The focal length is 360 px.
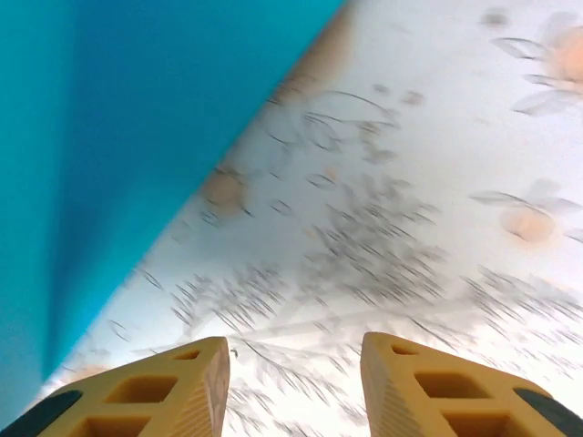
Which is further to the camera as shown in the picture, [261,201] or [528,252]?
[261,201]

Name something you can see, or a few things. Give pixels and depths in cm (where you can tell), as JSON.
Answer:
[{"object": "floral tablecloth", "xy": [437, 181], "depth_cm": 10.1}, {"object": "turquoise paper", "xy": [110, 136]}]

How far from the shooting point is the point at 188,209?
128mm

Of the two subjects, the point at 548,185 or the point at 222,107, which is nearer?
the point at 548,185

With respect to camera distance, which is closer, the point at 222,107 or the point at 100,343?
the point at 222,107

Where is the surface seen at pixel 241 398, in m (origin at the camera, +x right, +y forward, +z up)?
(-0.018, 0.136, -0.069)

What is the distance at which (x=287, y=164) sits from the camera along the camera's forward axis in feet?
0.372

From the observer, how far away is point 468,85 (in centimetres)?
9.4

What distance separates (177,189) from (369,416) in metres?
0.092

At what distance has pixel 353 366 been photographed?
4.71 inches

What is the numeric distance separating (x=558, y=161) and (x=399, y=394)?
7.4 centimetres

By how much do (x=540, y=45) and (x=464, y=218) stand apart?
4.7 cm

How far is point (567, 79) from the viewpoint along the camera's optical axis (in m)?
0.088

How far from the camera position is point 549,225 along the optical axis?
95mm

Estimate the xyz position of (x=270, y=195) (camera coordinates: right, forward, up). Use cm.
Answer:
(-0.6, 11.7, 0.8)

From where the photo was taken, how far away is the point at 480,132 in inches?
3.77

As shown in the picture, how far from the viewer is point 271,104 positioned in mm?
111

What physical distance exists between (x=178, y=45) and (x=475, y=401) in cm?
12.0
